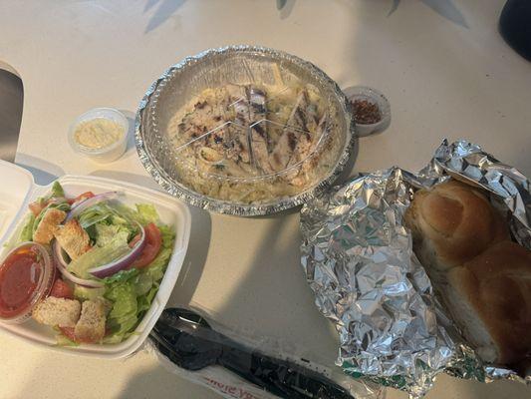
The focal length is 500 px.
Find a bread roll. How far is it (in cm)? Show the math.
Location: (452, 224)
Edge pixels: (407, 226), (504, 221)
Size in the image = sqrt((504 - 407)^2 + (226 - 221)^2) = 97 px
Actual size: about 8.3 cm
Depth = focal length * actual size / size in the image = 500 * 8.3 / 97 = 42.8 cm
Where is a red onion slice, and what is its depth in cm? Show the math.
Location: (122, 260)
Edge pixels: (98, 277), (144, 241)
Size in the image = sqrt((144 - 98)^2 + (277 - 241)^2) = 58 px
Actual size: about 5.2 cm
Depth = focal length * actual size / size in the image = 500 * 5.2 / 58 = 44.8 cm
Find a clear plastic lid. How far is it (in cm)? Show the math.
Location: (245, 127)
Edge pixels: (139, 127), (349, 127)
Size in the image = 349 - 139 = 210 px
Actual size: about 22.0 cm
Depth = focal length * actual size / size in the image = 500 * 22.0 / 210 = 52.4 cm
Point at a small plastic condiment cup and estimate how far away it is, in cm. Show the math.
Location: (107, 150)
Edge pixels: (70, 143), (128, 129)
Size in the image = sqrt((128 - 70)^2 + (143 - 129)^2) = 60 px
Actual size: about 6.3 cm
Depth = focal length * actual size / size in the image = 500 * 6.3 / 60 = 52.5 cm
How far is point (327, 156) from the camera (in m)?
0.510
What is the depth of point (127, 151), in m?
0.550
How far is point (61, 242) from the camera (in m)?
0.439
